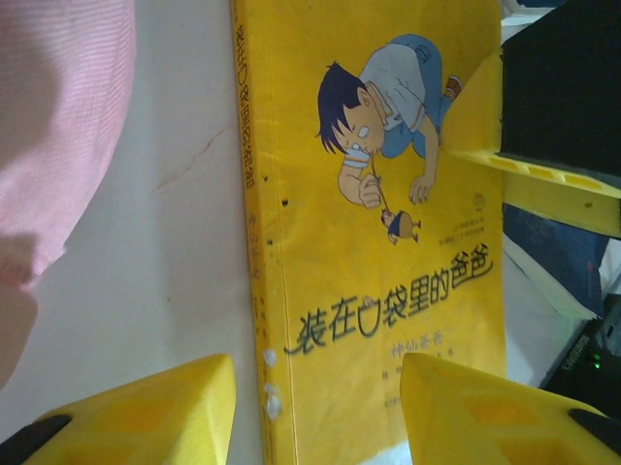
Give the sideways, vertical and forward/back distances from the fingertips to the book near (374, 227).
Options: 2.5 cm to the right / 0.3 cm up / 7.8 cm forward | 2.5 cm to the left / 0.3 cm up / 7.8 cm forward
2.5 cm to the right / 0.3 cm up / 7.8 cm forward
